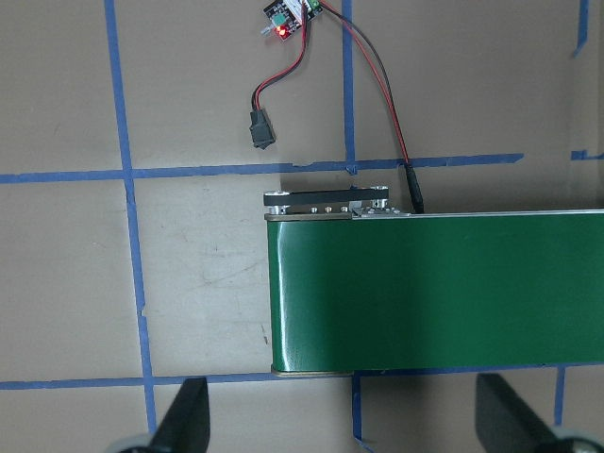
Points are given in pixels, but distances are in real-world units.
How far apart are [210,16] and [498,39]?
0.297 m

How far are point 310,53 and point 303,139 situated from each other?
0.087 m

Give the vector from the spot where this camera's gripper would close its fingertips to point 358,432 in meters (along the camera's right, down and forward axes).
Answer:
(0.051, 0.185, 0.359)

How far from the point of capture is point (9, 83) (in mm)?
452

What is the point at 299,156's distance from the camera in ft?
1.536

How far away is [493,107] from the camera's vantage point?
46.3cm

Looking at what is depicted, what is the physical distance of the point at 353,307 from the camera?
0.418 m

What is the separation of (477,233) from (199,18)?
347 mm

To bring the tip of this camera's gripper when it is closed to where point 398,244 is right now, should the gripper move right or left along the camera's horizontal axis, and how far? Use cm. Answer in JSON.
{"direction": "right", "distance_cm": 7.6}

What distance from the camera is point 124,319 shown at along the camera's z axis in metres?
0.495

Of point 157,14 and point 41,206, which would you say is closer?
point 157,14

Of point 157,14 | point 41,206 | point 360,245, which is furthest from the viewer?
point 41,206

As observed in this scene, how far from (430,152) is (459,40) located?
117 mm

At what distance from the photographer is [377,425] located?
20.42 inches

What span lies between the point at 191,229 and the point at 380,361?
0.796ft

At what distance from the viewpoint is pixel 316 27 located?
447 millimetres

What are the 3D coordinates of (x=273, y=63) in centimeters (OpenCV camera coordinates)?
(-3.2, -17.0, 45.2)

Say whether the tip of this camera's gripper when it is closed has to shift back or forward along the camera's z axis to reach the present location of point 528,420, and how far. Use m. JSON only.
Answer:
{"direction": "back", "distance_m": 0.047}

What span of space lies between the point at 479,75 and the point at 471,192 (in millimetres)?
123

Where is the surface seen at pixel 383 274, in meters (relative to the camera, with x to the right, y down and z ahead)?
(0.075, 0.043, 0.414)

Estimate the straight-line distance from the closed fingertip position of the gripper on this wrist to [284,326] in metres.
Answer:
0.265

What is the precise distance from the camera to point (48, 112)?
457 mm

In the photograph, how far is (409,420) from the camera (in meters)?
0.518

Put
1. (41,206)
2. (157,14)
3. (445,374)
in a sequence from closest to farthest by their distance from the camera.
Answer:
(157,14)
(41,206)
(445,374)

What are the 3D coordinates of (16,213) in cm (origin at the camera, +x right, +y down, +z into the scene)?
(-31.3, -1.6, 47.4)

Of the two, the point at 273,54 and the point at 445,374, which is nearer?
the point at 273,54

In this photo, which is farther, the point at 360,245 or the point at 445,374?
the point at 445,374
